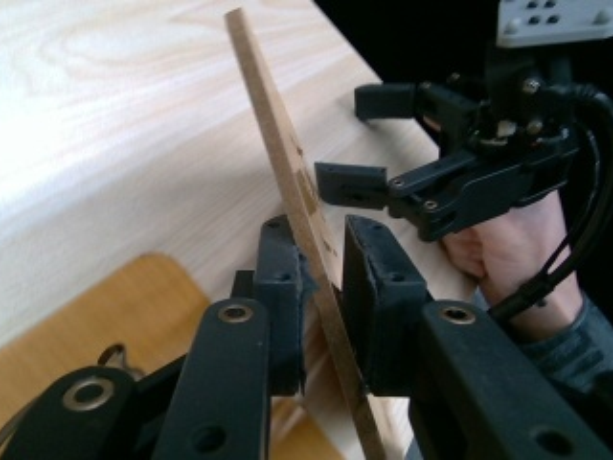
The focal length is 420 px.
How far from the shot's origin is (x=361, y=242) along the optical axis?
96 mm

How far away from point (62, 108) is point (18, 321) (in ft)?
0.330

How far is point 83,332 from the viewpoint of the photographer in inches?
5.74

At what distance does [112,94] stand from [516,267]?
0.239 metres

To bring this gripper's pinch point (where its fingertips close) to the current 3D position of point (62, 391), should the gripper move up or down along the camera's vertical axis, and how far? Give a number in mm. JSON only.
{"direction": "down", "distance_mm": 17}

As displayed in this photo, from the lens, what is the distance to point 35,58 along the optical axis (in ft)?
0.618

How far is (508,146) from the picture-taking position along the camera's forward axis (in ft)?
0.671

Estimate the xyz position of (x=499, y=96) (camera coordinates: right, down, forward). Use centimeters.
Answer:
(8.9, -6.2, 19.6)

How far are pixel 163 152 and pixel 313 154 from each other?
0.344 feet

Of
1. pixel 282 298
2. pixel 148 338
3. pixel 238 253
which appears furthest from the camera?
pixel 238 253

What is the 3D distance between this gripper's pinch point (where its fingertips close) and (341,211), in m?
0.141

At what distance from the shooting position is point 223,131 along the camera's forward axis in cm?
23.8

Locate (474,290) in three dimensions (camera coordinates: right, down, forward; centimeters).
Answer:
(11.8, 4.3, 29.9)

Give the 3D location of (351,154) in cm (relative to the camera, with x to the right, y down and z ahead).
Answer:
(3.2, -5.4, 30.0)

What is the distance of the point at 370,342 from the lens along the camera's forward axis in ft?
0.268

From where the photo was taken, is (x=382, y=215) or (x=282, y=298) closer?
(x=282, y=298)

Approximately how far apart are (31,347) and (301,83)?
243 mm

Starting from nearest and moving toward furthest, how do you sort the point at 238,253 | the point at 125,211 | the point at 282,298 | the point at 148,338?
the point at 282,298 < the point at 148,338 < the point at 125,211 < the point at 238,253

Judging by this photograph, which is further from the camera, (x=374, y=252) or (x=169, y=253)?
(x=169, y=253)

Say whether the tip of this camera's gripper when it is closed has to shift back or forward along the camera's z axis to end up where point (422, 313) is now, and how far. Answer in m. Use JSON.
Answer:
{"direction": "back", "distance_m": 0.037}

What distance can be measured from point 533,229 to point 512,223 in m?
0.012

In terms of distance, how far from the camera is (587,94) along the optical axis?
181 mm

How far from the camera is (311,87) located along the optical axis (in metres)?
0.312

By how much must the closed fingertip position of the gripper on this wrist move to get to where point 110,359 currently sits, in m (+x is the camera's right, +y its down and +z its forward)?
(-0.075, 0.040, 0.031)

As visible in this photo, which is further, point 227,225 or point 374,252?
point 227,225

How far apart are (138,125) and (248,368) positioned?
181mm

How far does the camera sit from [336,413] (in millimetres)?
194
